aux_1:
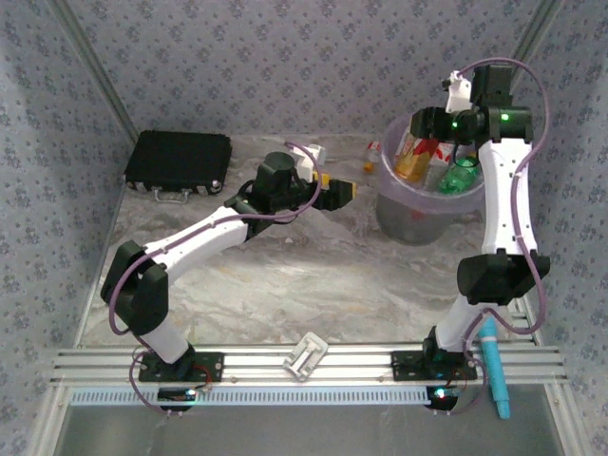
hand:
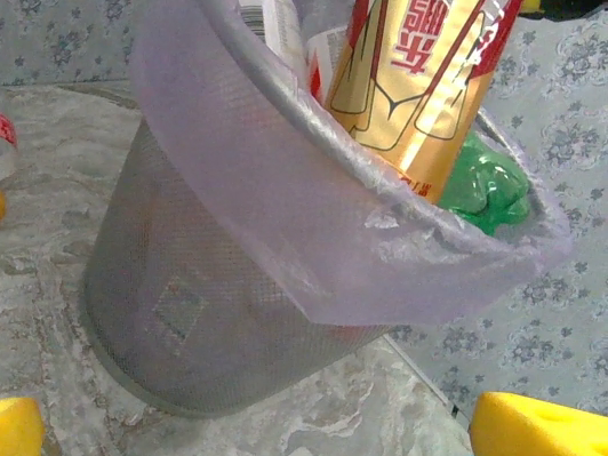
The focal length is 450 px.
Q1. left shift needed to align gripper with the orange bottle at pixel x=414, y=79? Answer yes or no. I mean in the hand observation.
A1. No

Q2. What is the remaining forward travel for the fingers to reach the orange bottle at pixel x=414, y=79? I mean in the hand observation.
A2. 5.2 inches

